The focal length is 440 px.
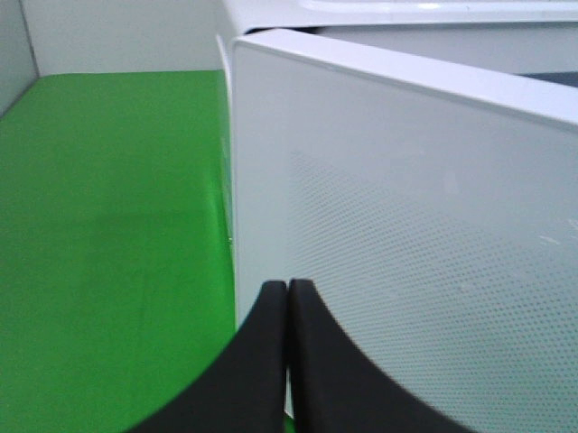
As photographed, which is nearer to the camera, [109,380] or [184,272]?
[109,380]

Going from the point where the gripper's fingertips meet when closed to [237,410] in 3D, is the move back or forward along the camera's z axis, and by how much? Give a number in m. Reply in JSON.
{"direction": "back", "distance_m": 0.057}

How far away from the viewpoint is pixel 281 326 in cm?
9.3

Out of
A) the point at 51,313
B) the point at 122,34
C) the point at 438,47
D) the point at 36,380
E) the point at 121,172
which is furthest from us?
the point at 122,34

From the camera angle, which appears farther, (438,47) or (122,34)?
(122,34)

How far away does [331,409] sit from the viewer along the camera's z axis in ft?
0.208

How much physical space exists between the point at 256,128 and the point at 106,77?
3.127ft

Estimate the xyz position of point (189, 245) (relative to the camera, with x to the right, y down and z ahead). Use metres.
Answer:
(-0.112, 0.056, 0.508)

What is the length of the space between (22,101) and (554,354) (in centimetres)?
100.8

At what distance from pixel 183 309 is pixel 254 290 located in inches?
6.81

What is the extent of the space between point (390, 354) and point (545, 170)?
0.114 metres

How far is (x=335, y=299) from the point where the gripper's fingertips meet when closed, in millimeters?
107

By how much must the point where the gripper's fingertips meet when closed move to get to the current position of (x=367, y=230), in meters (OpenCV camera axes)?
(0.035, -0.017, 0.073)

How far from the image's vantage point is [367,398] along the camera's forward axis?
67mm

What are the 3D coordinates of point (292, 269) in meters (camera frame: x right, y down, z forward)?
(0.003, 0.039, 0.240)

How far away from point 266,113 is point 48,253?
1.285 feet

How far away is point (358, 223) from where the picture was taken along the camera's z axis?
19.6 centimetres

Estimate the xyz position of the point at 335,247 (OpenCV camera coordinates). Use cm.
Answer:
(2.3, 2.4, 21.0)

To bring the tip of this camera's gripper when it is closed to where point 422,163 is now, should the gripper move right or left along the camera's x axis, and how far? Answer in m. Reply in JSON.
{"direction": "right", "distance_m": 0.050}

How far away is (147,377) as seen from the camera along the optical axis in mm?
359

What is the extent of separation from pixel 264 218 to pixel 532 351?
13.7 centimetres

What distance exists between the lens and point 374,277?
0.200m

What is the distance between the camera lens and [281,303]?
0.102 m

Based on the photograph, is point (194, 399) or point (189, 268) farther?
point (189, 268)

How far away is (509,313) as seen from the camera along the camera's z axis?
0.160 metres

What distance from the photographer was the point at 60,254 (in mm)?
493

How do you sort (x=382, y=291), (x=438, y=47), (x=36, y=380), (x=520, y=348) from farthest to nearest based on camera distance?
1. (x=36, y=380)
2. (x=438, y=47)
3. (x=382, y=291)
4. (x=520, y=348)
